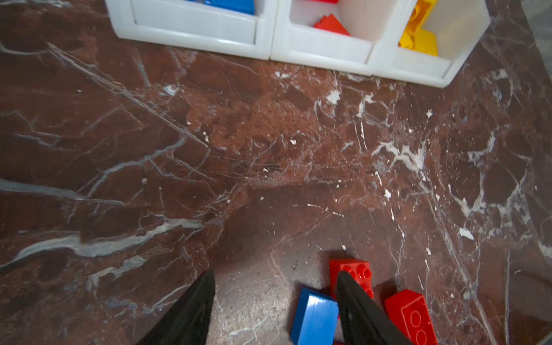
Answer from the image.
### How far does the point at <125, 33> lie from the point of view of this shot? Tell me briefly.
The point at <125, 33> lies at roughly 146 mm from the camera.

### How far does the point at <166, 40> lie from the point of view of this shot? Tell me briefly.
The point at <166, 40> lies at roughly 154 mm from the camera.

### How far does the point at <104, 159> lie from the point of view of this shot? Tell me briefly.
The point at <104, 159> lies at roughly 152 mm from the camera.

